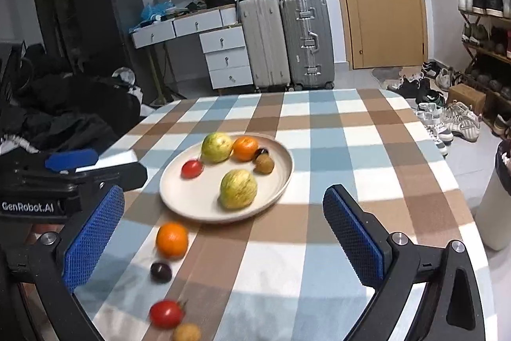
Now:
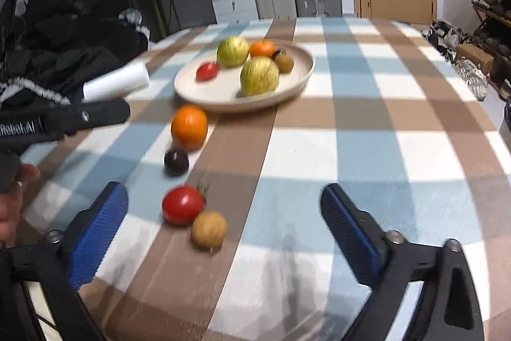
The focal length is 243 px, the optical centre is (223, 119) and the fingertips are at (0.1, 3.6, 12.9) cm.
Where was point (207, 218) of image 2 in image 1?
[185, 330]
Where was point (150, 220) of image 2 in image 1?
[140, 318]
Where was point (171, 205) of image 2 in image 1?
[157, 314]
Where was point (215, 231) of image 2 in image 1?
[191, 339]
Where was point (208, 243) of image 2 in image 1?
out of view
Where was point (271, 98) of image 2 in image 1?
[247, 213]
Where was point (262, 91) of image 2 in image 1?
[239, 204]
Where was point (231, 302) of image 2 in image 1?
out of view
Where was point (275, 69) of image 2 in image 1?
[253, 181]
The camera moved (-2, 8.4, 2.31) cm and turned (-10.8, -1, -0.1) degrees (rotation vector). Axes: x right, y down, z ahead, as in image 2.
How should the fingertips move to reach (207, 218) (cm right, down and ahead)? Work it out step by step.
Match in image 1: (185, 330)
Lens distortion: too large to triangulate
Depth by eye ~ 16.0 cm
Right of the camera ~ -1.1 cm
Down from the camera ~ 6.9 cm
From the fingertips = (right, down, depth) - fingertips = (-1.1, 6.9, 16.0) - (0.1, 3.6, 12.9) = (-1.2, 3.3, 3.1) cm
Between the fingers? no
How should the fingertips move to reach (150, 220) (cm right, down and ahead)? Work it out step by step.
Match in image 1: (140, 318)
Lens distortion: too large to triangulate
Depth by eye ~ 19.5 cm
Right of the camera ~ -6.5 cm
Down from the camera ~ 8.9 cm
From the fingertips = (right, down, depth) - fingertips = (-6.5, 8.9, 19.5) - (0.1, 3.6, 12.9) = (-6.6, 5.3, 6.6) cm
Between the fingers? no
